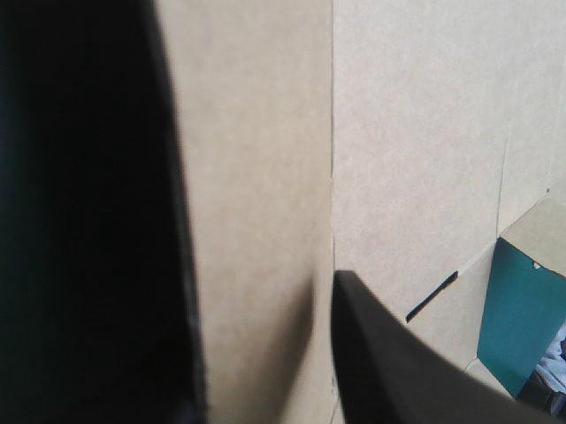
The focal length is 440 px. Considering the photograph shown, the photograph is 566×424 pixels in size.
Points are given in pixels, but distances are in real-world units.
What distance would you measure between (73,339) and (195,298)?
52 mm

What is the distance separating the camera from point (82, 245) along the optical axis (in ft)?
0.317

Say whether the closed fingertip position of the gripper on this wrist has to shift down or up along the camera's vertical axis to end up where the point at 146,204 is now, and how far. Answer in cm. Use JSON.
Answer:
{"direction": "up", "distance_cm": 2.8}

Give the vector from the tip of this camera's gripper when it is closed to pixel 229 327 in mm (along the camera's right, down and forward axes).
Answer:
(-10, -9, -48)

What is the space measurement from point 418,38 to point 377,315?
0.130m

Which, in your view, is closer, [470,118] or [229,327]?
[229,327]

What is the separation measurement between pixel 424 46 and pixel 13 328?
0.173 m

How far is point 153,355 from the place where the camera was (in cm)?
7.9

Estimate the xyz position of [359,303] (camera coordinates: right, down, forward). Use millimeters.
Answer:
(17, 25, 96)

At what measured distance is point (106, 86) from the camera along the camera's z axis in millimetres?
93

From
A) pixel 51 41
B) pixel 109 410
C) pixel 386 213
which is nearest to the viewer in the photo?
pixel 109 410

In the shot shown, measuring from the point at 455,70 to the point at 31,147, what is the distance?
18.7 cm

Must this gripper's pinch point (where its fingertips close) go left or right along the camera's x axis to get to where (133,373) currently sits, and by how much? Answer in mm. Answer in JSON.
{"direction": "left", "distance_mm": 26}

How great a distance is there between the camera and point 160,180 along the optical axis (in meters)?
0.106

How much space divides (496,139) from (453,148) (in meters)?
0.056

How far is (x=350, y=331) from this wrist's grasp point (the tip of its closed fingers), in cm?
3.0

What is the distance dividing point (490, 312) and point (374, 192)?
201 mm

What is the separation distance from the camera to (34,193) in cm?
8.8

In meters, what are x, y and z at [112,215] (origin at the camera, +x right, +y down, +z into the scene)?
(-0.038, 0.006, 0.100)

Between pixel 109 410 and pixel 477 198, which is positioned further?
pixel 477 198

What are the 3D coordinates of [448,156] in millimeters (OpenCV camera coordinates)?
(87, -17, 226)

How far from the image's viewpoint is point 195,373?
73 mm

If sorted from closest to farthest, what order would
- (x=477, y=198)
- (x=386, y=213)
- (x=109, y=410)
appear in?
(x=109, y=410) → (x=386, y=213) → (x=477, y=198)

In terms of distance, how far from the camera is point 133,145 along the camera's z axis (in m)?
0.099

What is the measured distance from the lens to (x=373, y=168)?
17.8 centimetres

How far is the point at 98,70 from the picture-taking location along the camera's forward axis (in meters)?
0.092
